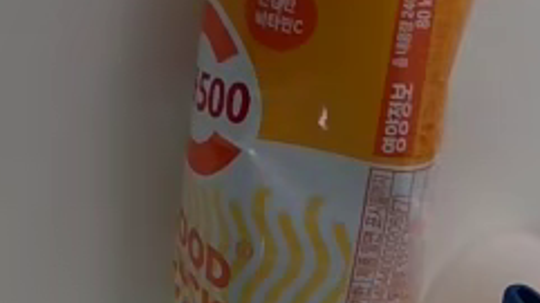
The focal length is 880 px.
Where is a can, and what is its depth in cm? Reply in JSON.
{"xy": [328, 50], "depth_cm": 15.3}
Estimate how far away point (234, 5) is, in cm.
15.9
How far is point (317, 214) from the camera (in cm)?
16.3
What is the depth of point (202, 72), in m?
0.170
